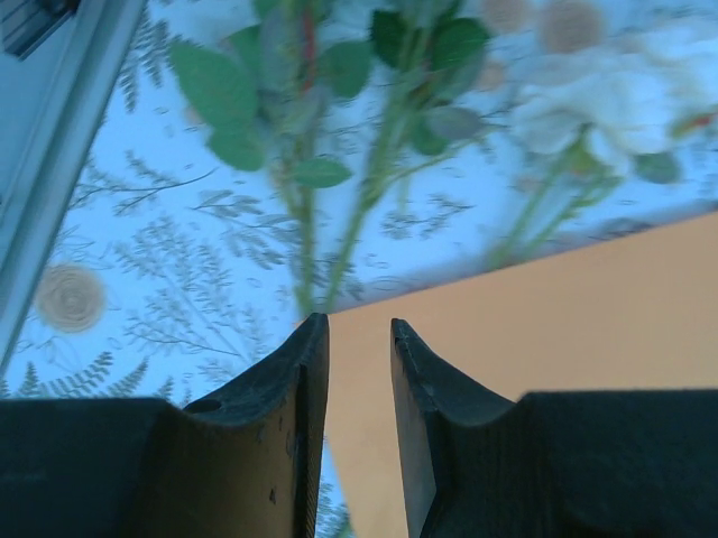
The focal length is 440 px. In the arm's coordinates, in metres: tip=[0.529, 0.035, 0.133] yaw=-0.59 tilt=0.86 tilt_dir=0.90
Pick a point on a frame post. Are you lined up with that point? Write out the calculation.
Frame post: at (55, 168)
Going straight down, the gripper lands at: (343, 299)
Offset right in the image ≈ -0.168 m
Offset up in the image ≈ 0.076 m
Image right, in the arm's axes = (cos(yaw), sin(yaw)) = (cos(-0.59), sin(-0.59)) = (0.831, -0.556)
Image up, in the arm's axes = (-sin(yaw), cos(yaw)) = (0.556, 0.831)
Move = offset right × image right + offset up × image up = -0.168 × (0.831, -0.556) + 0.076 × (0.556, 0.831) = (-0.097, 0.157) m
Target = tip + move = (0.529, 0.035) + (-0.097, 0.157) = (0.432, 0.192) m
Distance to move = √((-0.097)² + 0.157²) = 0.185 m
Lined up (within 0.02 m)? 0.185 ≥ 0.02, so no
